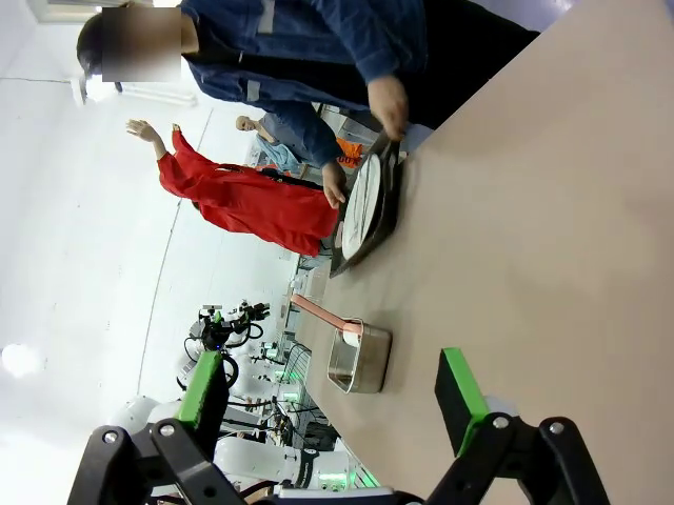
range to the tray at [385, 208]: 0.766 m.
pixel [619, 168] camera distance: 0.233 m.
pixel [433, 363] vs pixel [409, 166] closest: Pixel [433, 363].
pixel [605, 390] depth value: 0.206 m.
pixel [385, 441] observed depth: 0.525 m.
